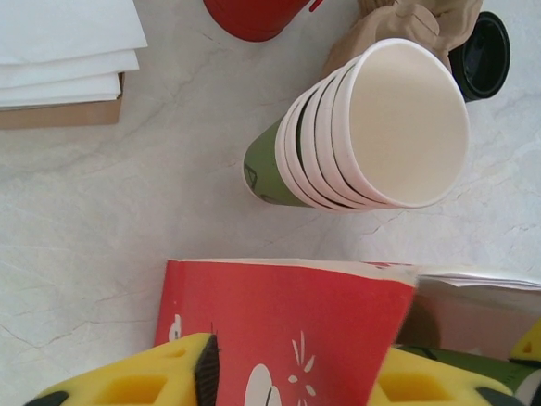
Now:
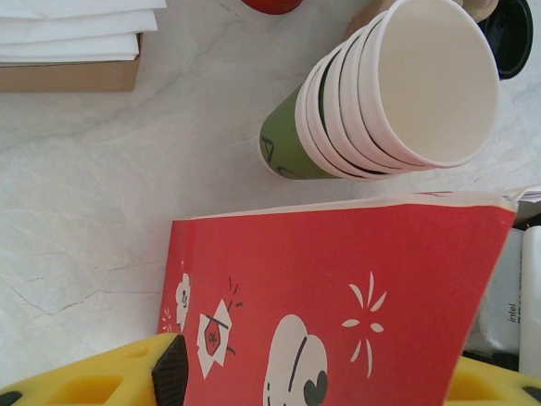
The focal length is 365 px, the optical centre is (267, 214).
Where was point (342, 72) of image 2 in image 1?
[316, 116]
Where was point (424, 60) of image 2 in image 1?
[398, 99]
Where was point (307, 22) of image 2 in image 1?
[289, 48]
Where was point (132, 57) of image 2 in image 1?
[114, 97]
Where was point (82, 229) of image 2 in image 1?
[69, 261]
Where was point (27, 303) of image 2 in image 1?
[14, 338]
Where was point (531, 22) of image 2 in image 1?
[508, 43]
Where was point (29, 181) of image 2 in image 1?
[14, 216]
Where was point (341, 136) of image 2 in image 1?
[317, 176]
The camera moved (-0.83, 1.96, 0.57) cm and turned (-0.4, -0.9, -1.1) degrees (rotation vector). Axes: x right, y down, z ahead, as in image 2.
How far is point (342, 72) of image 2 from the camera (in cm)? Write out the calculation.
Same point in image 1: (316, 116)
Lens distortion: small
With the camera's turn undone = (316, 116) rotated by (0.4, 0.9, 1.1) degrees = (324, 114)
Parallax in y = 114 - 72 = 42 px
Pixels from centre = 114 - 214 = -100 px
Depth = (focal length * move down - pixels from centre * move ahead) / parallax = (365 * 1.96 - (-100) * 0.57) / 42 = (715.4 - (-57)) / 42 = 772.4 / 42 = 18.4 cm
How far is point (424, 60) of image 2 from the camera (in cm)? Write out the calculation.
Same point in image 1: (398, 99)
Lens distortion: small
With the camera's turn undone = (398, 99) rotated by (0.4, 0.9, 1.1) degrees = (407, 98)
Parallax in y = 98 - 60 = 38 px
Pixels from centre = 98 - 214 = -116 px
Depth = (focal length * move down - pixels from centre * move ahead) / parallax = (365 * 1.96 - (-116) * 0.57) / 38 = (715.4 - (-66.12)) / 38 = 781.52 / 38 = 20.6 cm
